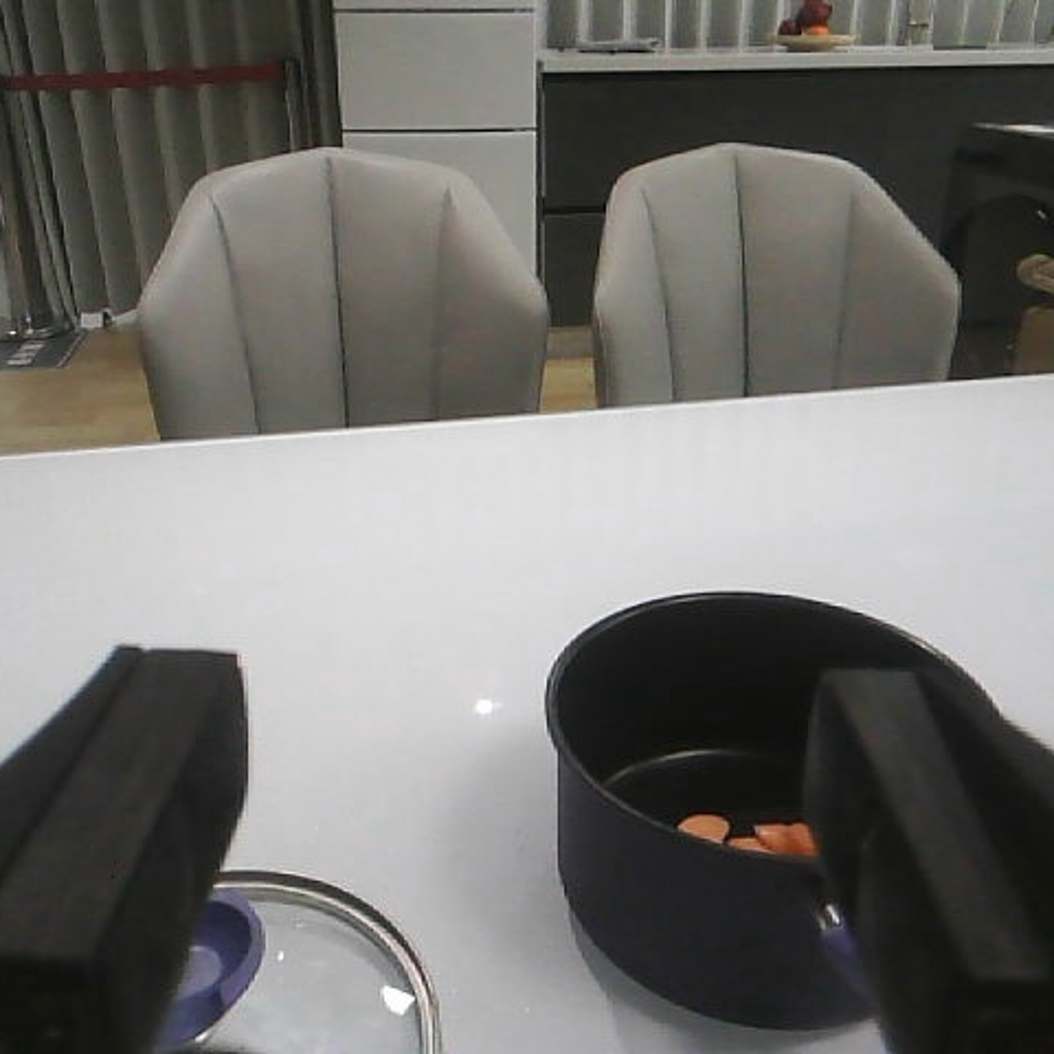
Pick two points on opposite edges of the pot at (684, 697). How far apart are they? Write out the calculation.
True size ≈ 17.0 cm
Edges: (671, 1000), (769, 595)
Apparent size = √((769 − 671)² + (1000 − 595)²) = 417 px
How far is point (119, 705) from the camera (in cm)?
9.3
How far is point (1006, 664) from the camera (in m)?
0.590
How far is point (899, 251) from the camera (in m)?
1.361
